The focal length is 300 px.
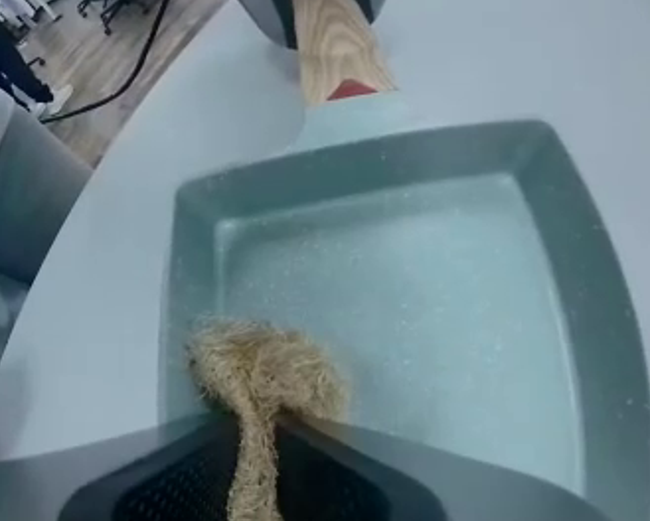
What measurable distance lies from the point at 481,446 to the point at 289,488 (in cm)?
6.9

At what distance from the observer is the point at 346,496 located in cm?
6.4

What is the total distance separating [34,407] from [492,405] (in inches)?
9.10

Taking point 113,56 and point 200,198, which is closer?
point 200,198

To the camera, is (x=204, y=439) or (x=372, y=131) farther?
(x=372, y=131)

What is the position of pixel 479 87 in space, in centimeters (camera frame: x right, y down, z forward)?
(8.8, -9.5, 15.0)

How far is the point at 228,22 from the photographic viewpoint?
197mm

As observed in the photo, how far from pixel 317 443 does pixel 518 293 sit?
0.306 feet

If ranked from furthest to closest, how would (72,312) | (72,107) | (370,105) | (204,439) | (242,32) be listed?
1. (72,107)
2. (242,32)
3. (72,312)
4. (370,105)
5. (204,439)

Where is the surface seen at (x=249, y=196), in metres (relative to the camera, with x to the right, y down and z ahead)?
(-0.031, -0.027, 0.121)

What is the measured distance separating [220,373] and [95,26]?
337.9cm

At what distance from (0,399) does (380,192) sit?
0.862 feet

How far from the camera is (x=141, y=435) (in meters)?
0.109

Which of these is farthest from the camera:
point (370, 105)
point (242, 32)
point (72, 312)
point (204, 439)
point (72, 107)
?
point (72, 107)

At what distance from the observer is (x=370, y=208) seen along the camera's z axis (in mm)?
128

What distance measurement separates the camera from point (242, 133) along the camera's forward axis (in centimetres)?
15.6

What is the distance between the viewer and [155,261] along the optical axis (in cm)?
13.5

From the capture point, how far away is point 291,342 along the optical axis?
11.3cm

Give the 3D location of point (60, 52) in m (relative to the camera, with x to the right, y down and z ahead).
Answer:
(-2.339, -2.027, 1.783)

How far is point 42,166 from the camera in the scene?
0.670ft

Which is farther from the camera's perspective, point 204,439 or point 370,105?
point 370,105

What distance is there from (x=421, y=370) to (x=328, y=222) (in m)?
0.069

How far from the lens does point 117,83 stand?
134.3 centimetres
